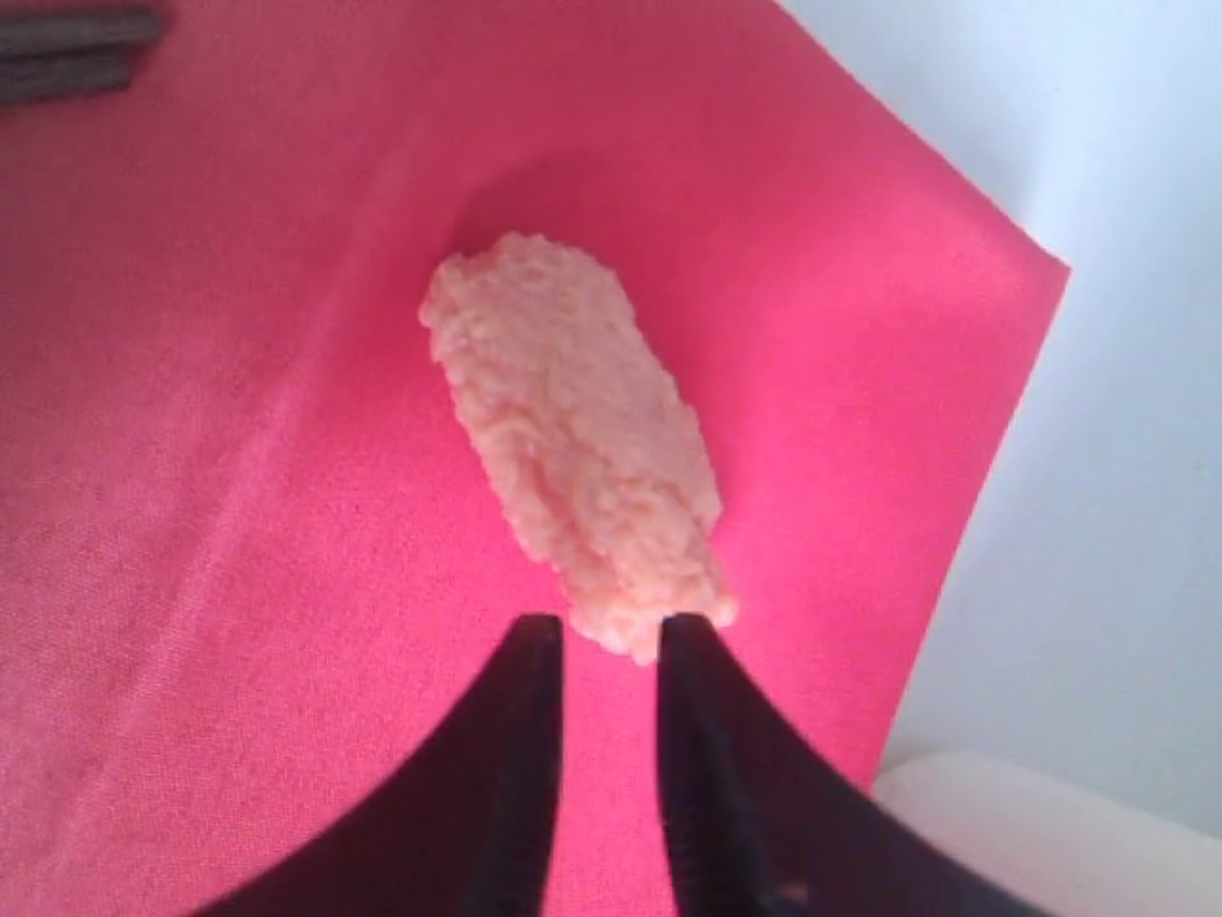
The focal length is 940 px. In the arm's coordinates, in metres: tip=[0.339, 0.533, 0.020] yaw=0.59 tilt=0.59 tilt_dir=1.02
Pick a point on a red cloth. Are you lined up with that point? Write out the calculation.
Red cloth: pixel (264, 568)
Spot straight below the gripper: (481, 593)
Error right in the image ≈ -0.034 m
Error up in the image ≈ 0.008 m
Image right, in the arm's axes = (cos(yaw), sin(yaw)) = (cos(0.59), sin(0.59)) = (0.831, 0.556)
Image up, in the arm's axes = (-sin(yaw), cos(yaw)) = (-0.556, 0.831)
Move = error right × image right + error up × image up = -0.034 × (0.831, 0.556) + 0.008 × (-0.556, 0.831) = (-0.033, -0.012) m
Goal = tip + move = (0.339, 0.533) + (-0.033, -0.012) = (0.306, 0.521) m
Distance to move = √((-0.033)² + (-0.012)²) = 0.035 m
Lined up (within 0.02 m)? 0.035 ≥ 0.02, so no
